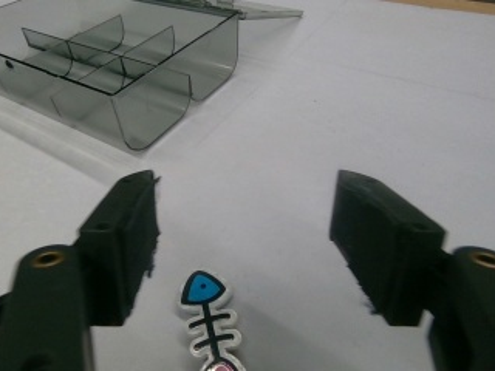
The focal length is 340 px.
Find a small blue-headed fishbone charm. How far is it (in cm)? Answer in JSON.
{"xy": [204, 289], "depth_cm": 13.4}
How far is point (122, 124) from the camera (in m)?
0.176
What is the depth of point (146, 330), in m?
0.129
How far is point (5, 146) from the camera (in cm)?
21.4
